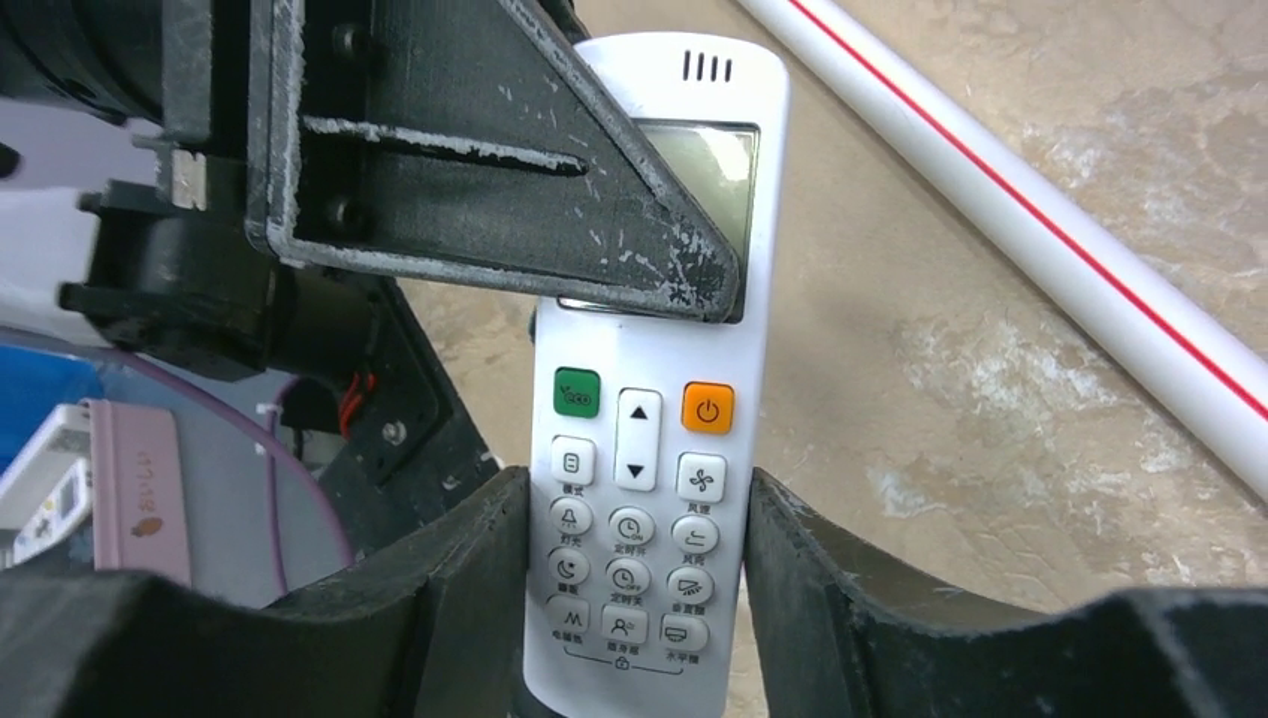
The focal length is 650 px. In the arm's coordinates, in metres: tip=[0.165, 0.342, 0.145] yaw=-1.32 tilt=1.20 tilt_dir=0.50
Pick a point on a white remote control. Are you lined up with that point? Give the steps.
White remote control: pixel (645, 380)
Going straight down, the gripper lands at: (637, 482)
Gap right in the picture ≈ 0.016 m
Gap up in the picture ≈ 0.015 m
Picture right, in the arm's axes = (cos(yaw), sin(yaw)) = (cos(-1.32), sin(-1.32)) = (0.248, -0.969)
Picture up, in the arm's axes = (-sin(yaw), cos(yaw)) = (0.969, 0.248)
Move = gap right × picture right + gap up × picture up = 0.016 × (0.248, -0.969) + 0.015 × (0.969, 0.248) = (0.019, -0.012) m
New position = tip + move = (0.165, 0.342) + (0.019, -0.012) = (0.184, 0.330) m
Distance to move = √(0.019² + (-0.012)²) = 0.022 m
Lined up (within 0.02 m)? 0.022 ≥ 0.02, so no
